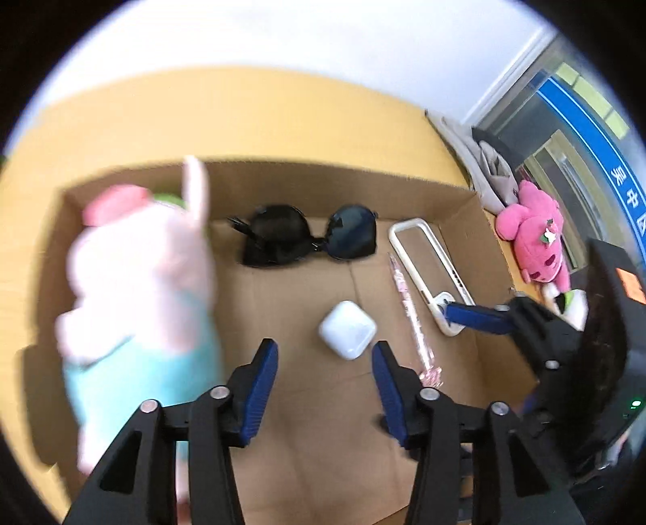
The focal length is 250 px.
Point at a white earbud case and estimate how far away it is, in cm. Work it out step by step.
Position in the image: (347, 329)
Endpoints: (331, 349), (364, 311)
Size in pixels = sqrt((364 - 331)^2 + (349 - 311)^2) = 50 px
Physical size ≈ 4.5 cm
Distance = focal length * physical size / size in pixels = 250 * 4.5 / 50 = 22.5 cm
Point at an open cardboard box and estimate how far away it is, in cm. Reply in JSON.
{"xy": [307, 178], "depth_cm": 20.5}
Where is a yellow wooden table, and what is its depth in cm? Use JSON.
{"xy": [242, 117], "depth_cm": 31.2}
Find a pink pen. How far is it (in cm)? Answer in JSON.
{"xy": [412, 319], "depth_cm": 25.1}
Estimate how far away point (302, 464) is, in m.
0.171
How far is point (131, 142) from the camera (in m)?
0.235
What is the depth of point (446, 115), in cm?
61.2
